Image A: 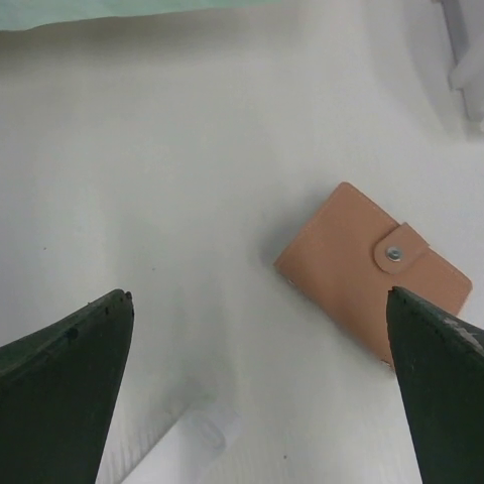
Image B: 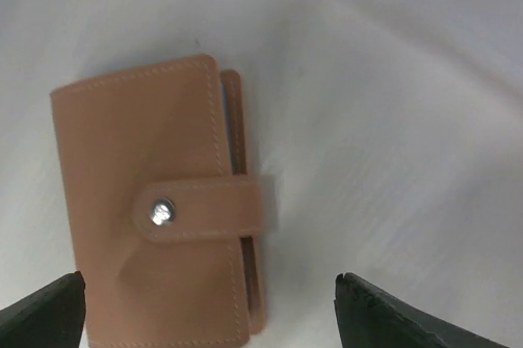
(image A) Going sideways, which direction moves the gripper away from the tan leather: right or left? Left.
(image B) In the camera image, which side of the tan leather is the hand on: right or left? Right.
